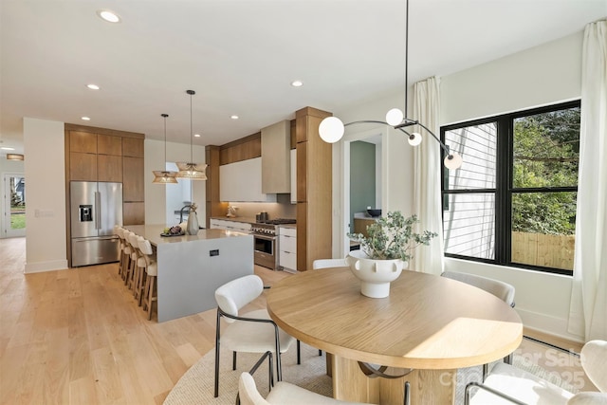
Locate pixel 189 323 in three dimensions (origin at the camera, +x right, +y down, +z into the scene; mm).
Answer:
(-1270, 1350, 2988)

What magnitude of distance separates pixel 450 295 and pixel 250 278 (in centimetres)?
137

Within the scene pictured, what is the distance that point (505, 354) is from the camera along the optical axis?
39.6 inches

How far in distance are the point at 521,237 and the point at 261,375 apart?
2.99m

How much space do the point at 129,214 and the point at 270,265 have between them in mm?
3504

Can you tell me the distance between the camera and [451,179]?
3.44m

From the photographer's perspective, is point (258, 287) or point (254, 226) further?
point (254, 226)

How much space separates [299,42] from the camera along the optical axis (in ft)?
8.50

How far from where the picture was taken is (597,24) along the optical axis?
2299 millimetres

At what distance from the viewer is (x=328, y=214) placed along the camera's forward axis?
4.72 meters

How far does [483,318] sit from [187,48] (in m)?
3.22

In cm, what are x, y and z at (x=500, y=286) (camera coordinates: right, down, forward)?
(135, 58, 184)

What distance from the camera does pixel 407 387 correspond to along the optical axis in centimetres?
111

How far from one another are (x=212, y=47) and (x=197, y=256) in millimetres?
2325

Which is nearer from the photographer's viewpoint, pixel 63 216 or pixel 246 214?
pixel 63 216

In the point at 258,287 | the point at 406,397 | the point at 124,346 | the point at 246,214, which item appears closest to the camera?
the point at 406,397

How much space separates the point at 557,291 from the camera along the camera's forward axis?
2615 mm

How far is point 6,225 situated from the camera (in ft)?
30.2

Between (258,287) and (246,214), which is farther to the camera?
(246,214)

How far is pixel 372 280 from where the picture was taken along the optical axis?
146cm

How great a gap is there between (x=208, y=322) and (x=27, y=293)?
10.0 ft

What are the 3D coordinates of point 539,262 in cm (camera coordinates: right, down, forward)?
(247, 63, 281)

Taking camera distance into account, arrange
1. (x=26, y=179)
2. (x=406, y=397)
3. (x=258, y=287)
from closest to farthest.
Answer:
(x=406, y=397) < (x=258, y=287) < (x=26, y=179)
